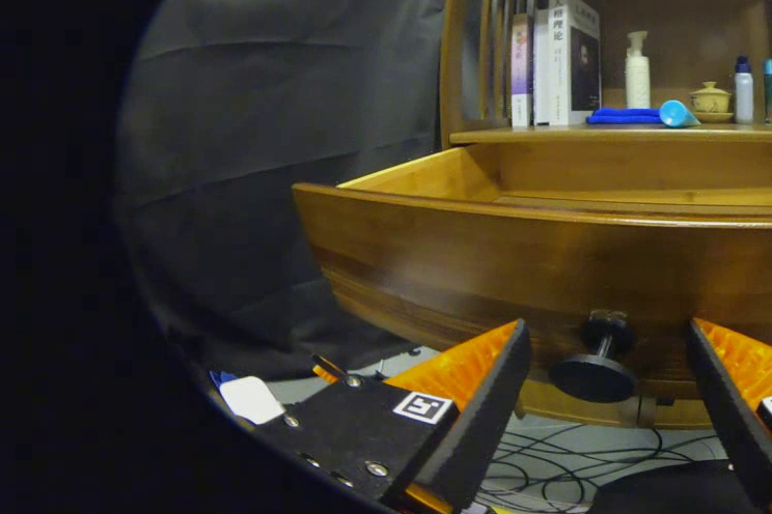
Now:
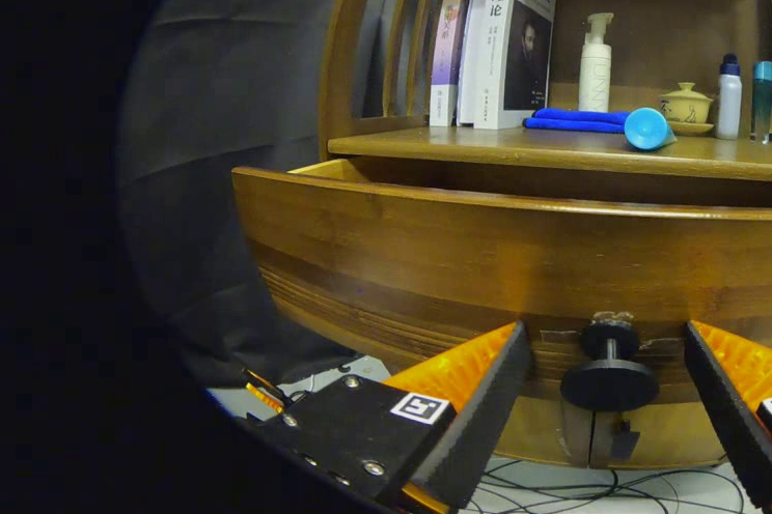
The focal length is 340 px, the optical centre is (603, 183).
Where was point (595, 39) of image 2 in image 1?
[635, 53]
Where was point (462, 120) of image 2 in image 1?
[538, 120]
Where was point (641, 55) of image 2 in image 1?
[673, 61]
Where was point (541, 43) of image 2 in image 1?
[592, 57]
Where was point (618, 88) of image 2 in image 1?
[657, 90]
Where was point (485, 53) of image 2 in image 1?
[553, 69]
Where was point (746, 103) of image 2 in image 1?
[759, 94]
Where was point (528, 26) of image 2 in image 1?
[582, 45]
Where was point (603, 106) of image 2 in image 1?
[646, 104]
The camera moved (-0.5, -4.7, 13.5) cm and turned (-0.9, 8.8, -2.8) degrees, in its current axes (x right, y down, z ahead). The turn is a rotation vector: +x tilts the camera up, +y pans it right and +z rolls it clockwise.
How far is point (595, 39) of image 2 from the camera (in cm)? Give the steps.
Match in image 1: (635, 53)
Lens distortion: too large to triangulate
Estimated depth ≈ 45.0 cm
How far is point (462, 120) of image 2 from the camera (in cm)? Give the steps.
Match in image 1: (538, 120)
Lens distortion: too large to triangulate
Estimated depth ≈ 40.9 cm
